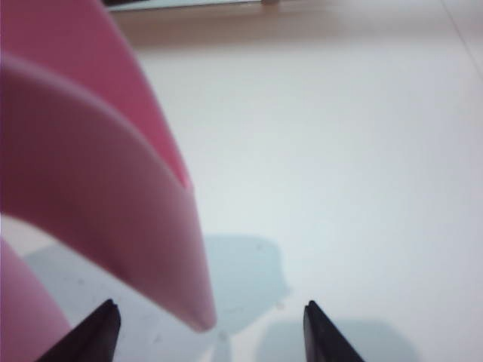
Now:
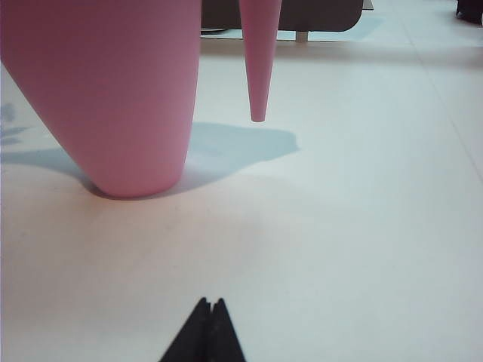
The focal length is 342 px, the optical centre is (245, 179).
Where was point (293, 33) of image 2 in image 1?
out of view
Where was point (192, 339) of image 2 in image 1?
on the gripper
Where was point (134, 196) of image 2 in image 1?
out of view
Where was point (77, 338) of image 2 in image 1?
out of view
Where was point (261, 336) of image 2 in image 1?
out of view
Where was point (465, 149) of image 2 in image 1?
out of view
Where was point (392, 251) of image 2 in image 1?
out of view
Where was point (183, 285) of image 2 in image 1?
out of view
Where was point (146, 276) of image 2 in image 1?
out of view
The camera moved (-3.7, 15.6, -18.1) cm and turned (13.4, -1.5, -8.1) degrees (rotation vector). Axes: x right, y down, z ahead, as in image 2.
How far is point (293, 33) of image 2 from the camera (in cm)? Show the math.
Same point in image 1: out of view, so can't triangulate
Depth by eye ≈ 67.7 cm
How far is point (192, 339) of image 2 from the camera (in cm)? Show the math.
Same point in image 1: it moves with the camera, so can't triangulate
Depth by eye ≈ 8.0 cm
